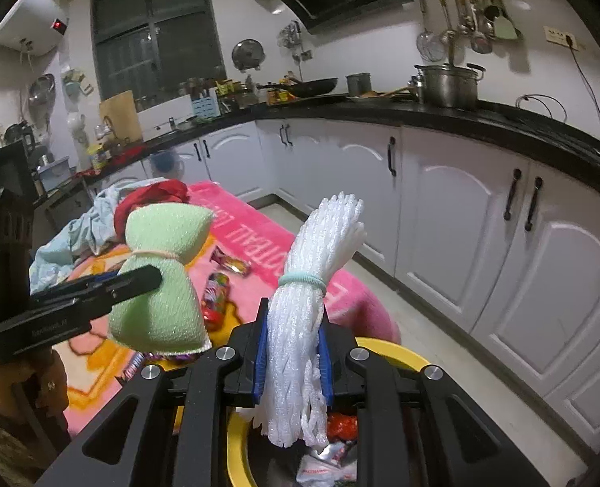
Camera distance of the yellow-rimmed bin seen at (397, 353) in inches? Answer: 10.9 inches
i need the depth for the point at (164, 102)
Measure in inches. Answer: 63.7 inches
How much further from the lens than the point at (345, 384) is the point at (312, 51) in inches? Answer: 55.4 inches
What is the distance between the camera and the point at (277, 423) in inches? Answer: 3.0 inches
